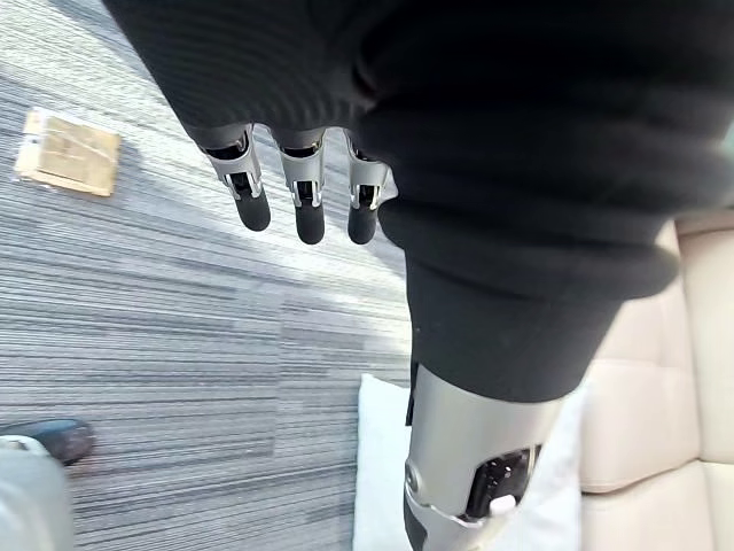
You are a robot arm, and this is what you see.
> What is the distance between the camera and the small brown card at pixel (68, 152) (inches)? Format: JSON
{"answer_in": 19.1}
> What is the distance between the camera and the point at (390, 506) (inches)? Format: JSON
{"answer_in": 25.0}
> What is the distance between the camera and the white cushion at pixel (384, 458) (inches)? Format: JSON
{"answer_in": 25.9}
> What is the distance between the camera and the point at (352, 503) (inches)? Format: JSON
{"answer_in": 26.0}
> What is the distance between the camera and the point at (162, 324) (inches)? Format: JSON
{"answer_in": 20.6}
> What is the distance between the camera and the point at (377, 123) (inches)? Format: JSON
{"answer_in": 2.4}
